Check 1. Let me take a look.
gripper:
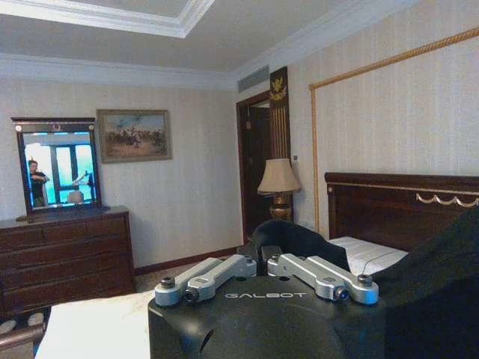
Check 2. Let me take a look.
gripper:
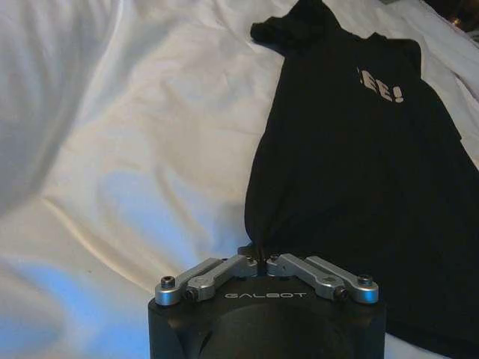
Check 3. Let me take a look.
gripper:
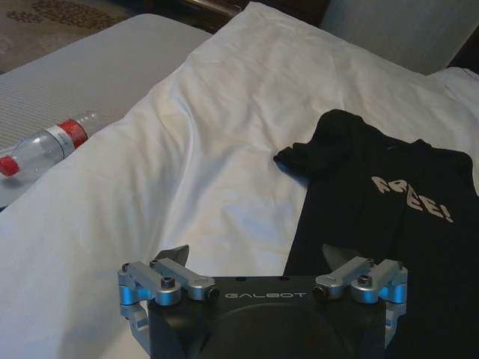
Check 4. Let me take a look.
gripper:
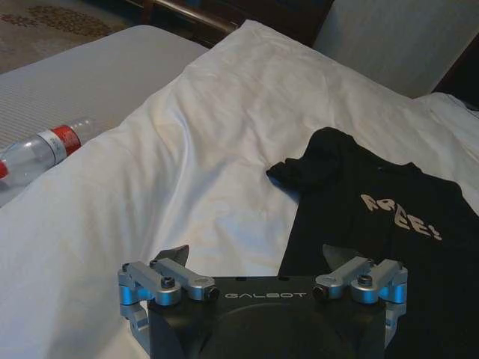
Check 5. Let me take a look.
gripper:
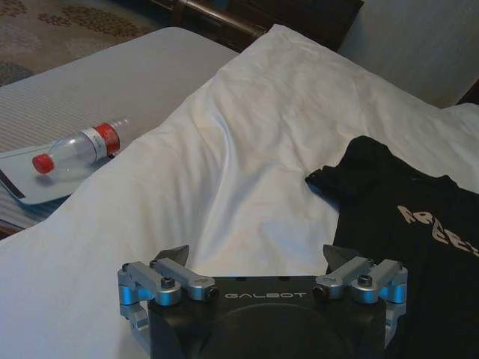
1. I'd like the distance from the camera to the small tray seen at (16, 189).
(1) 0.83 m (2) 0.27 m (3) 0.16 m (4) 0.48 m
4
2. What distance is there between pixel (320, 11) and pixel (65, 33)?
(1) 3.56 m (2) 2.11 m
2
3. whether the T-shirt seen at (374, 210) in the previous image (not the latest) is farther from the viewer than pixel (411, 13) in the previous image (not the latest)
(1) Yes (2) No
2
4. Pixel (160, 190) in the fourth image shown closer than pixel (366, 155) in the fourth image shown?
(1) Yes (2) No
1
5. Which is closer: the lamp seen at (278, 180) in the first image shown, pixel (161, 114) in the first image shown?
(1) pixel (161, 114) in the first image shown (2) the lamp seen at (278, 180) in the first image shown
2
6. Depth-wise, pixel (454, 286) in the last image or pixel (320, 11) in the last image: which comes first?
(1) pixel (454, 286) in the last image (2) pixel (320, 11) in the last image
1
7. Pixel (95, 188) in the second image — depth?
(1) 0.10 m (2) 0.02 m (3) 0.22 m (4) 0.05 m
3
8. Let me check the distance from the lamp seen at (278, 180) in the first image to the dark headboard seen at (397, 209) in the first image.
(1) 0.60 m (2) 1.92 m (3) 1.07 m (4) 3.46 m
3
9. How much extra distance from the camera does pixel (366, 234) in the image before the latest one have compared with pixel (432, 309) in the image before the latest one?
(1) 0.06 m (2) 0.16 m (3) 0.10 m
1
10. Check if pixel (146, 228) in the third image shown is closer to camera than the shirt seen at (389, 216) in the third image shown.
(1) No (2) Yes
2
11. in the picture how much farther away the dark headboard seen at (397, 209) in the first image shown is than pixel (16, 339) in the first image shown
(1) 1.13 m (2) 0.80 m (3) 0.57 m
3
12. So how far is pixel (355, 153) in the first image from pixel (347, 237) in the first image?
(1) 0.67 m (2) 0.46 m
1
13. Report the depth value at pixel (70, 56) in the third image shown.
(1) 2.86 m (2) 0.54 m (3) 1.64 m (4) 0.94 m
4
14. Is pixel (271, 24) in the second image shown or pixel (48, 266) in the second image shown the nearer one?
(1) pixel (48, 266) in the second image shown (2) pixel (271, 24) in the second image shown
1
